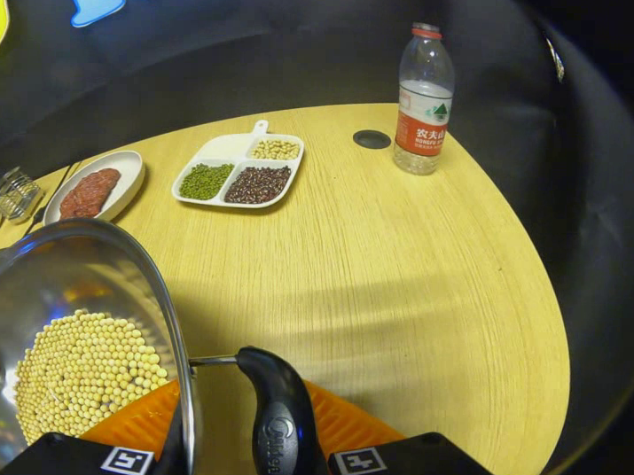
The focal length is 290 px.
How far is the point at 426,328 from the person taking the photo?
0.224 m

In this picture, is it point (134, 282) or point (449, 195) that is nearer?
point (134, 282)

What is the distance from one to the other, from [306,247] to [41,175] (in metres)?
0.753

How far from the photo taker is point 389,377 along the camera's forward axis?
198 millimetres

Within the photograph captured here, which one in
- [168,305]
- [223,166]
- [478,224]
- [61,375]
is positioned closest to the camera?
[168,305]

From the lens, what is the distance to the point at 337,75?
1.504ft

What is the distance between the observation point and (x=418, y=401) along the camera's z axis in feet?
0.598

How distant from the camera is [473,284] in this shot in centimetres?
24.9

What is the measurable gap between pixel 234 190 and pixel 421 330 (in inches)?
10.49

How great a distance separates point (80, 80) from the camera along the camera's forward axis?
0.335 meters

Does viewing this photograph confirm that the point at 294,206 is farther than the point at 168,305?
Yes

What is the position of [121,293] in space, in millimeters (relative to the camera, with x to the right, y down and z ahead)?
(-135, 44, 160)

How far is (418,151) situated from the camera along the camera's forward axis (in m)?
0.317

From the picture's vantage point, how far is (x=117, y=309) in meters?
0.163

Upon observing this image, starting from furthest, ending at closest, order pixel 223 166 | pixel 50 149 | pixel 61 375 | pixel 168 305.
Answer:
pixel 50 149 > pixel 223 166 > pixel 61 375 > pixel 168 305

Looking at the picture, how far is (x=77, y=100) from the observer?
36.8 centimetres

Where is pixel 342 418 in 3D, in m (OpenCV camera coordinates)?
(0.015, 0.078, 0.090)

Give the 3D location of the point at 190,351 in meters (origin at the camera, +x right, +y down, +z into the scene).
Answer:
(-0.108, 0.115, 0.213)

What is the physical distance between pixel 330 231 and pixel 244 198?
109 millimetres

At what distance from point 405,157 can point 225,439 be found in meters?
0.385

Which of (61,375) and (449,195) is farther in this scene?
(449,195)

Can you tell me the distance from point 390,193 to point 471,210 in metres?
0.105

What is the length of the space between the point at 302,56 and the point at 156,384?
56.5cm
